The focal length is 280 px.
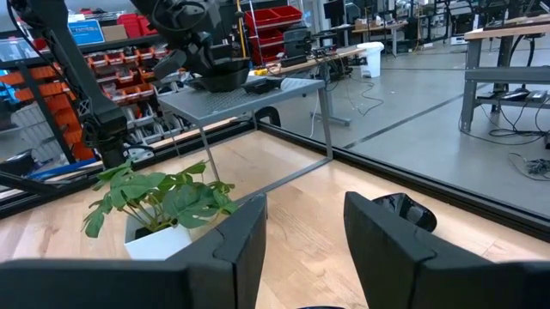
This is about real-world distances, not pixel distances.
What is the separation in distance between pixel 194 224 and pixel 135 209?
0.115m

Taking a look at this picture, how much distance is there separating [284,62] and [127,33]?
4.407 feet

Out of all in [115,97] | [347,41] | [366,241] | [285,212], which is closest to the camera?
[366,241]

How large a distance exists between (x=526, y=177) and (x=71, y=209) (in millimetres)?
2310

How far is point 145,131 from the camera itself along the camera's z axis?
2.150 m

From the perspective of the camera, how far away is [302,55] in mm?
3052

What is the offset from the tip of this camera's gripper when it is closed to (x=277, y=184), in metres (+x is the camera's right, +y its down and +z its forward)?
(-0.008, 0.031, 0.383)

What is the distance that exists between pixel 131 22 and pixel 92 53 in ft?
1.100

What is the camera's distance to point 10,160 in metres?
2.894

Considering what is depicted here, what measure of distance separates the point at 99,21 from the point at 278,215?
2.073m

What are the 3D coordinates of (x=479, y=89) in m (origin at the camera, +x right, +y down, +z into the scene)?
(1.877, -0.610, 2.525)

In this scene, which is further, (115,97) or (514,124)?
(514,124)

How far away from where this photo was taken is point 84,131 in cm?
60.4

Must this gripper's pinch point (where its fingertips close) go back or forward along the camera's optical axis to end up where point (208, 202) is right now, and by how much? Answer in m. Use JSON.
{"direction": "forward", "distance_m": 0.198}

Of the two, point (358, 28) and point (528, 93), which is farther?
point (358, 28)

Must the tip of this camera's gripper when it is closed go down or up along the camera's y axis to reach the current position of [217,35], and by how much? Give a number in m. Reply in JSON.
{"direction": "up", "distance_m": 0.243}

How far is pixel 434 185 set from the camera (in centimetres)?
38.3

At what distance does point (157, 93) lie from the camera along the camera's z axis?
206.7 cm

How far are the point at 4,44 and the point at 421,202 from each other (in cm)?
277.7

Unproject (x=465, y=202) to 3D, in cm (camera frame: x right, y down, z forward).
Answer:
(24.0, 5.9, 34.9)

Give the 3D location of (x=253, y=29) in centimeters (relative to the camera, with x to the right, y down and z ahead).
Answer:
(-35.9, -208.5, 456.0)

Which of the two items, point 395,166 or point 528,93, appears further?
point 528,93

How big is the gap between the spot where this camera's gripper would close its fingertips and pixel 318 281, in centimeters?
21.7

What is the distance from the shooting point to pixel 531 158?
74.89 inches

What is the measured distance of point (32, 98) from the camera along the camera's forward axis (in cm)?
208.5

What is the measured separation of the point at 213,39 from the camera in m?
0.505

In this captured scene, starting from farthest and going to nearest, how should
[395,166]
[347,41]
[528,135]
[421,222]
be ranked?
[347,41] > [528,135] > [395,166] > [421,222]
